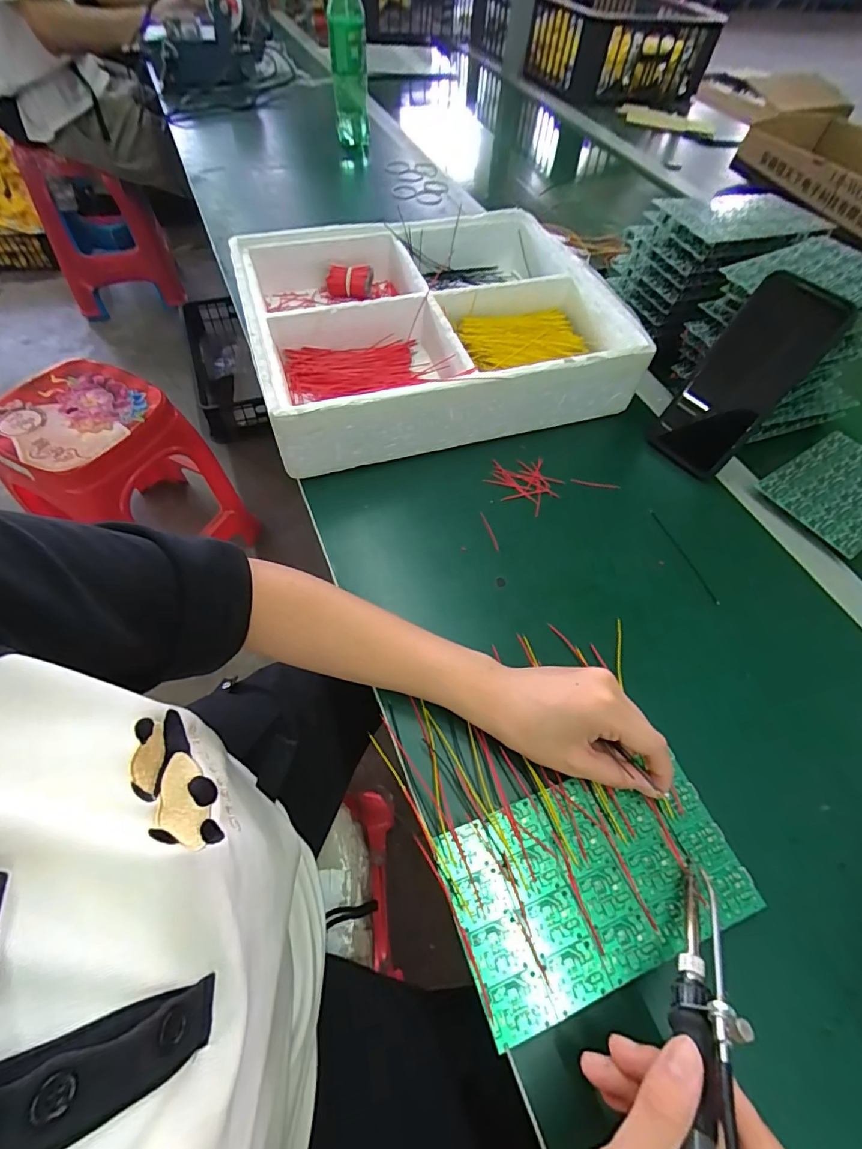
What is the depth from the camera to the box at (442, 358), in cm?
52.7
